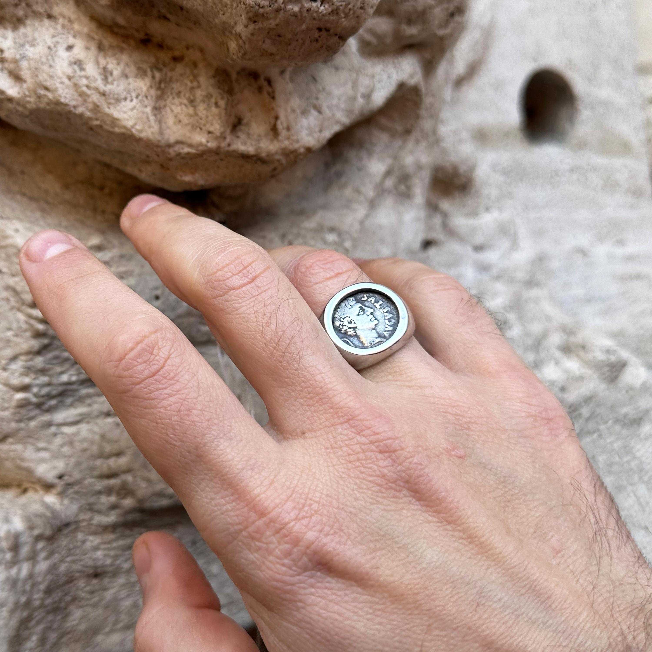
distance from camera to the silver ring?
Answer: 23.1 centimetres
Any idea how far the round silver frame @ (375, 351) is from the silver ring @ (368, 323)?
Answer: 0.8 centimetres
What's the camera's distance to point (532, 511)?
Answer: 22.0 centimetres
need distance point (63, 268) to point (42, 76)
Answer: 4.6 centimetres
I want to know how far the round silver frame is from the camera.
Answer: 22.8 centimetres
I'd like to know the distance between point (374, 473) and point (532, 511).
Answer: 4.3 centimetres
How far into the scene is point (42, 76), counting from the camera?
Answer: 21.6 centimetres
